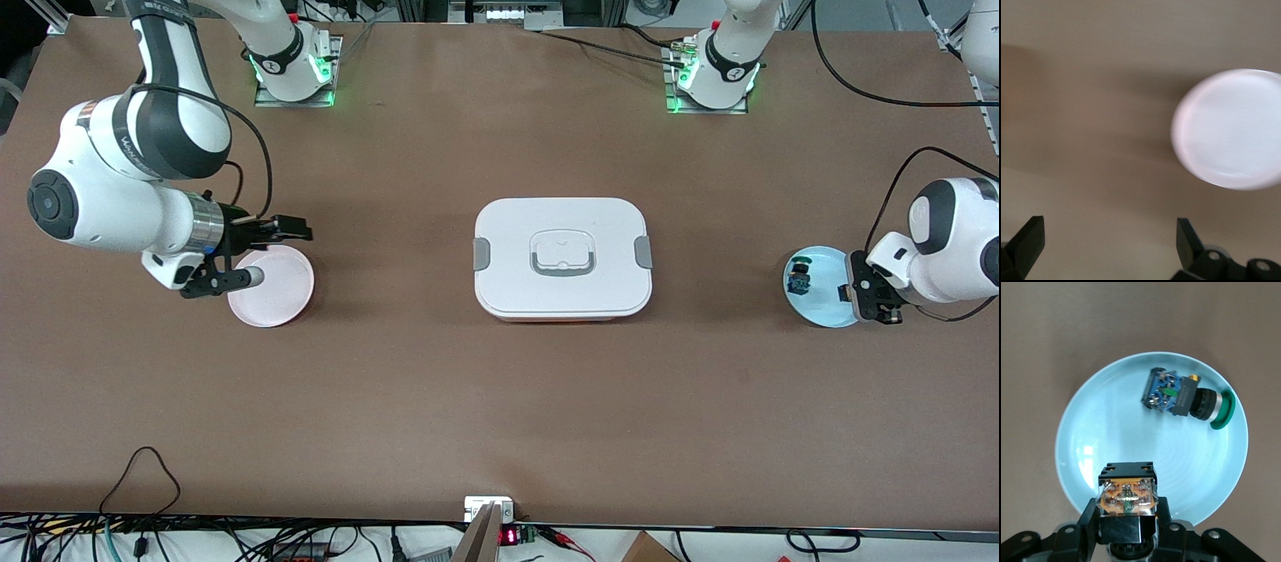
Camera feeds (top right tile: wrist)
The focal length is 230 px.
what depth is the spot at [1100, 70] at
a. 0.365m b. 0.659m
a.
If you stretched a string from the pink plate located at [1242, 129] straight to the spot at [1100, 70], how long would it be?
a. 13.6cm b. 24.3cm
b.
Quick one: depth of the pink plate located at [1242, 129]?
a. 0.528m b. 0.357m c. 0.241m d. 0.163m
b.
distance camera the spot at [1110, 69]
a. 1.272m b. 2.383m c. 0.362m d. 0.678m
c.
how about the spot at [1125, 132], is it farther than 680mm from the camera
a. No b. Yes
a.
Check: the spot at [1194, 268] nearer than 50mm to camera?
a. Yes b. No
b.
